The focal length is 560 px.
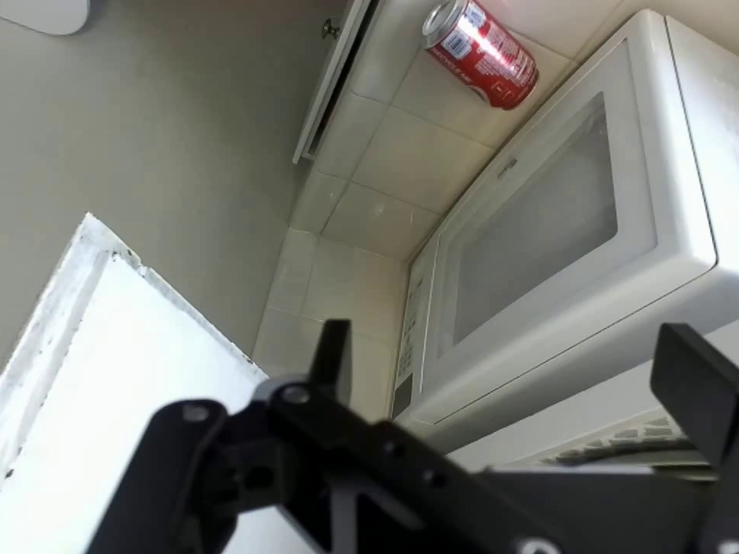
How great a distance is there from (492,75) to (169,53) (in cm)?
67.2

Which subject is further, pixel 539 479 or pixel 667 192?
pixel 667 192

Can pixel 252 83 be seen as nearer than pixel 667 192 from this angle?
No

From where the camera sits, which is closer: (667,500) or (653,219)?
(667,500)

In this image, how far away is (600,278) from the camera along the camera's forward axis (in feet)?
1.436

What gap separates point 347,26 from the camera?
0.716m

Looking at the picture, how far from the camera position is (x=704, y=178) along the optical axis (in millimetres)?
417

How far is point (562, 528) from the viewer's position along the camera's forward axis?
0.253ft

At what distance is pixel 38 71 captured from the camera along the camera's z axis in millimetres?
900

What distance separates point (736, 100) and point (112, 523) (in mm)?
601

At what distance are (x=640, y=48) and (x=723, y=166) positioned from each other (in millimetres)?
146

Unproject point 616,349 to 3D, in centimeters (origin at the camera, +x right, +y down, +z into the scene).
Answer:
(21.1, 6.2, 47.3)

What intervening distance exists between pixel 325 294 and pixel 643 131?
54.7 cm

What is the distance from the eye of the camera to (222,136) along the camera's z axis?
3.173ft

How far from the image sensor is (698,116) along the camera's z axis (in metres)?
0.462

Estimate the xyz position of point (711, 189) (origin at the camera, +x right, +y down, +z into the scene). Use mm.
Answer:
(256, -65, 412)

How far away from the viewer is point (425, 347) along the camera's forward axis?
2.461ft

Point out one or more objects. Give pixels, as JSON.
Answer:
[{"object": "white door", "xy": [122, 361]}]
